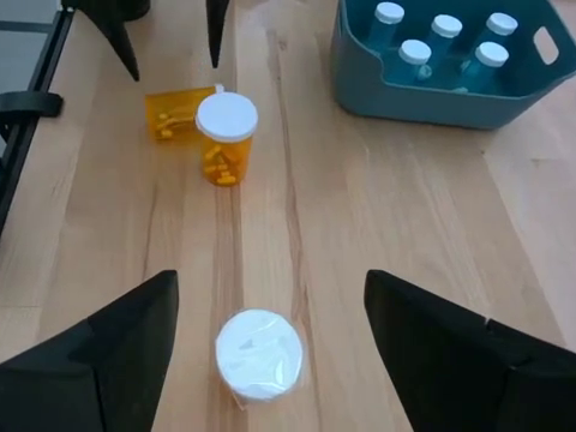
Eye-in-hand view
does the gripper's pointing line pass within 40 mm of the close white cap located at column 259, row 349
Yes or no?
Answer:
no
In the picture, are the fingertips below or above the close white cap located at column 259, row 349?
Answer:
above
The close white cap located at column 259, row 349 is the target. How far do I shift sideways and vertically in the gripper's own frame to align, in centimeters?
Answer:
right: 0.3 cm, then down: 7.8 cm
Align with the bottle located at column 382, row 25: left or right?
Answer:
right
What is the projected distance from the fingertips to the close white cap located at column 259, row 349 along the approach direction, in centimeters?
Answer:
~6.7 cm
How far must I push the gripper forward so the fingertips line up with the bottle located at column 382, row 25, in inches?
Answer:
~12.7 in
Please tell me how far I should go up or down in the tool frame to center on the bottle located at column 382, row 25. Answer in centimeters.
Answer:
up: 9.9 cm
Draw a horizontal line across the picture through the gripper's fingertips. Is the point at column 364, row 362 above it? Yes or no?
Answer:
no
